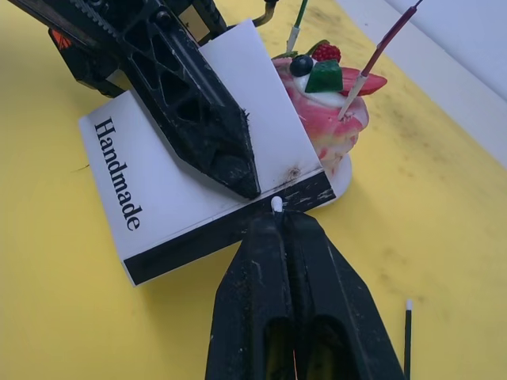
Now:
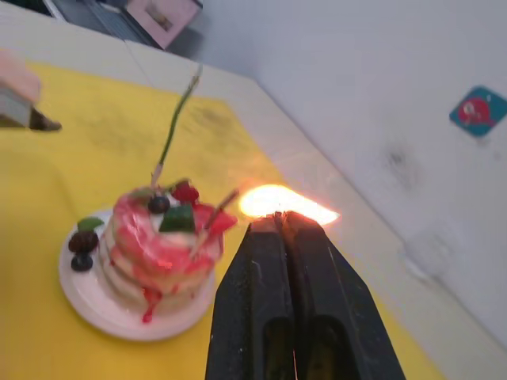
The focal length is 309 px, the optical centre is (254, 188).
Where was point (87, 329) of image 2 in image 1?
hidden
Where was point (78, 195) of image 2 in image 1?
hidden
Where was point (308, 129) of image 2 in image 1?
[427, 24]
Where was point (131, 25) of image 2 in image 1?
out of view
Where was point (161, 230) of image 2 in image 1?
[307, 91]
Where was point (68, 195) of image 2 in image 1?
hidden
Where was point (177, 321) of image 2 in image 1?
hidden
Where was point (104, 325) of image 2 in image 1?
hidden
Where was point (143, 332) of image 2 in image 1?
hidden
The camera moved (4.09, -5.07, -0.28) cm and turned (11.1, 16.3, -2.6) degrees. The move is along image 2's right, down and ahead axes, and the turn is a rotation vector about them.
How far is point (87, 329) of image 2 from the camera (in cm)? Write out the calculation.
Match in image 1: hidden, so can't triangulate
Depth ≈ 20.9 cm
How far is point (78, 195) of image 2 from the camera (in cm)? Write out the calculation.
Match in image 1: hidden, so can't triangulate
Depth ≈ 28.2 cm
